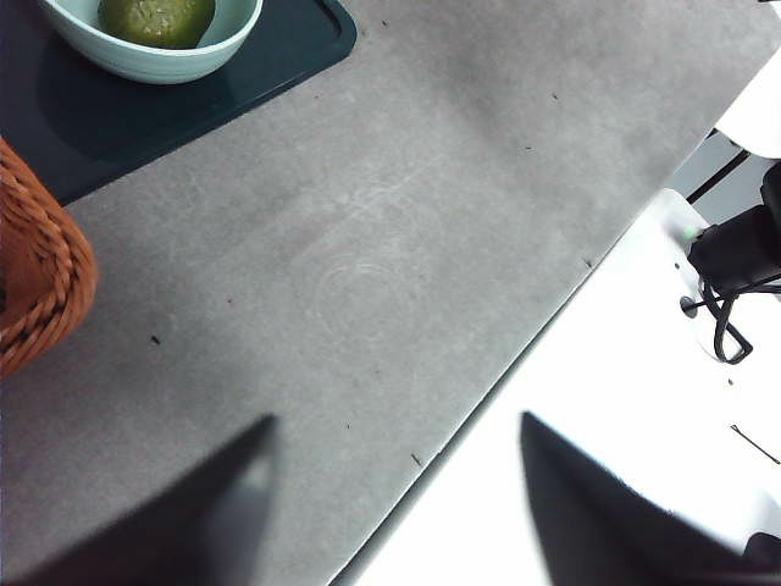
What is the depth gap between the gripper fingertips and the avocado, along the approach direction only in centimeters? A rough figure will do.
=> 24 centimeters
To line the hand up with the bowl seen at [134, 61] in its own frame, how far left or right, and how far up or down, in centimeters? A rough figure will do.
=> 14 centimeters to the left, 8 centimeters up
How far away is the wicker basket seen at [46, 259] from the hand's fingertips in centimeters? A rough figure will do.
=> 18 centimeters
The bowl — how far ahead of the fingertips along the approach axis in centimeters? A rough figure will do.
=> 21 centimeters
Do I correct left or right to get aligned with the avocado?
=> left
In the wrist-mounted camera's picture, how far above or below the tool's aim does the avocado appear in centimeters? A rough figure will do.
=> 10 centimeters up
